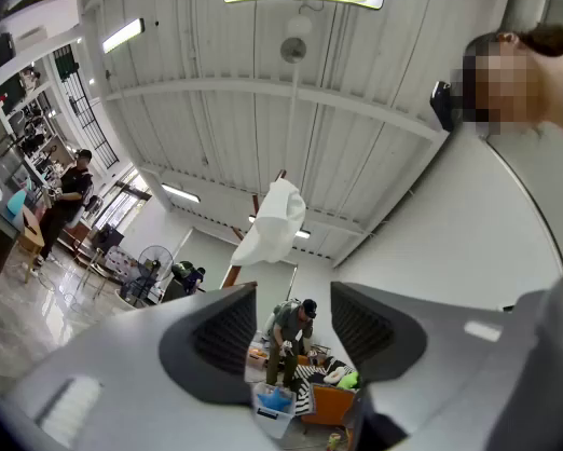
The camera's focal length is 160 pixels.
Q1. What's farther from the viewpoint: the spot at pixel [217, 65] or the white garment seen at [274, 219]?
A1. The spot at pixel [217, 65] is further away.

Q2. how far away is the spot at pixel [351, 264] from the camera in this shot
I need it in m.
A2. That's 3.354 m.

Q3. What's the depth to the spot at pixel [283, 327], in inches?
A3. 76.7 in from the camera.

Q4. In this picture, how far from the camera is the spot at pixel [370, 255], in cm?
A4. Somewhere near 256.2 cm.

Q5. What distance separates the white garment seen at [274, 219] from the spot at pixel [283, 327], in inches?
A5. Best guess: 78.1 in.

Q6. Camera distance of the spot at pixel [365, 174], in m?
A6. 1.860 m from the camera.

